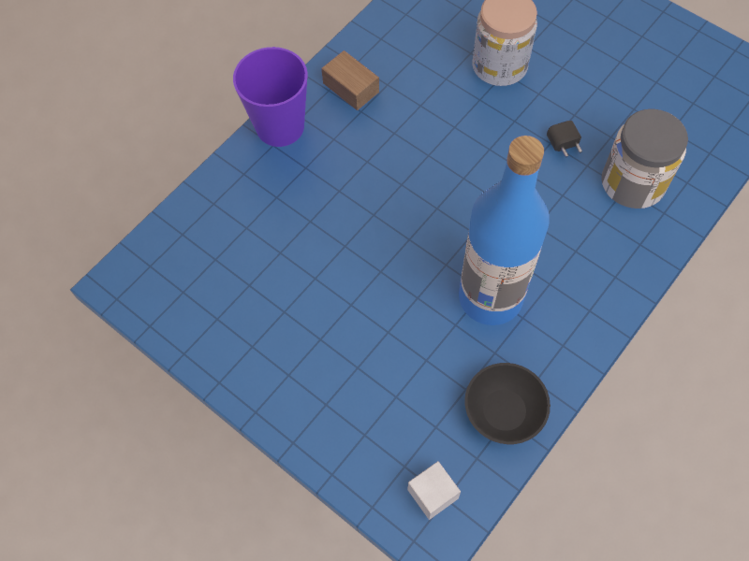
closest to lens, the bowl at (x=507, y=403) or the cup at (x=271, y=86) - The bowl.
camera-to-bottle at (x=505, y=238) distance - 82.9 centimeters.
the spot at pixel (x=386, y=24) rearward offset from the spot at pixel (x=301, y=289) - 17.2 centimeters.
the jar at (x=504, y=40) z-depth - 107.2 centimeters.
camera depth of the spot at pixel (x=425, y=85) - 115.5 centimeters.
the spot at pixel (x=296, y=285) depth estimate - 103.2 centimeters.
estimated 3D distance, the jar at (x=504, y=40) to the bottle at (x=505, y=238) - 35.5 centimeters.
